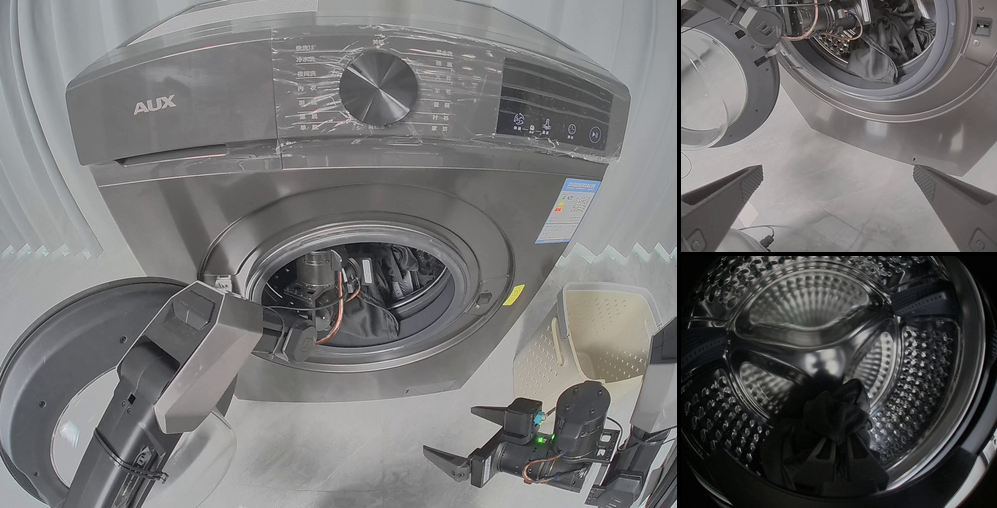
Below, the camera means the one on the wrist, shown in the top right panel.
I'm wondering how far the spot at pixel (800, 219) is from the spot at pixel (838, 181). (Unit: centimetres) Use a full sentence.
A straight line from the spot at pixel (838, 181) to the spot at pixel (800, 219) would be 19 centimetres long.

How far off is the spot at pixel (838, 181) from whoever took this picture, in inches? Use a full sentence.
Looking through the camera, the spot at pixel (838, 181) is about 22 inches away.

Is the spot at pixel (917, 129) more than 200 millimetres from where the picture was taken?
Yes

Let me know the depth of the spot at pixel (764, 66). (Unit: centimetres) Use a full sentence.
In camera coordinates, the spot at pixel (764, 66) has a depth of 33 centimetres.

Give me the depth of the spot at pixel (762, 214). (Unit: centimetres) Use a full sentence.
From where the picture was taken, the spot at pixel (762, 214) is about 56 centimetres away.

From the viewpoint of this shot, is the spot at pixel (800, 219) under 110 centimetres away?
Yes

